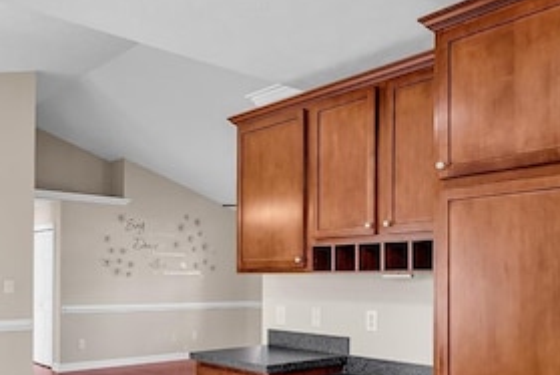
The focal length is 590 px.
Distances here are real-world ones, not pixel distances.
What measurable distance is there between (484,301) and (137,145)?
6290mm

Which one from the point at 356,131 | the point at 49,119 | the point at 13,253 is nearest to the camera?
the point at 356,131

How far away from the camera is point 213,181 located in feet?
27.2

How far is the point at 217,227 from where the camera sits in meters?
9.41

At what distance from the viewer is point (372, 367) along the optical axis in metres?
3.09

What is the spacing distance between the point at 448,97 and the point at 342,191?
85cm

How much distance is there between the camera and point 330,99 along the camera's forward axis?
3139mm

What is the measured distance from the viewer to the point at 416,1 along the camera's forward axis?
2500mm

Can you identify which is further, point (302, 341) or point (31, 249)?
point (31, 249)

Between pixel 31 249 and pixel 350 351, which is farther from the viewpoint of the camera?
pixel 31 249

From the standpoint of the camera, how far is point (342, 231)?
2989 mm

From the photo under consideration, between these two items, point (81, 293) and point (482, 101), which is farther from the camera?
point (81, 293)

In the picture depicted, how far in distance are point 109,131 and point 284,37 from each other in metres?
5.25

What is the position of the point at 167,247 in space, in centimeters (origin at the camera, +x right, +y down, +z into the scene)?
(-172, 93, 881)

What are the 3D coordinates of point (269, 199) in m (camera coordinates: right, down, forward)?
(-0.07, 0.08, 3.38)

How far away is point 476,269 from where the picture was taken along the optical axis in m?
2.14

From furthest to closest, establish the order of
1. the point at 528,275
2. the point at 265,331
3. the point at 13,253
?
the point at 13,253 > the point at 265,331 > the point at 528,275

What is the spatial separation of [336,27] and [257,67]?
567 mm

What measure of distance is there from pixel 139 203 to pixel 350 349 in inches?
231

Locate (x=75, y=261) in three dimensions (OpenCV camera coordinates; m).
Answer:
(-2.81, 1.02, 7.81)

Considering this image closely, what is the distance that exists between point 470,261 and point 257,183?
1.55 m

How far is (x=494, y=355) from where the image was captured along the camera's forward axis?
80.6 inches

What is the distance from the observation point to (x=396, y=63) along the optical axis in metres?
2.84
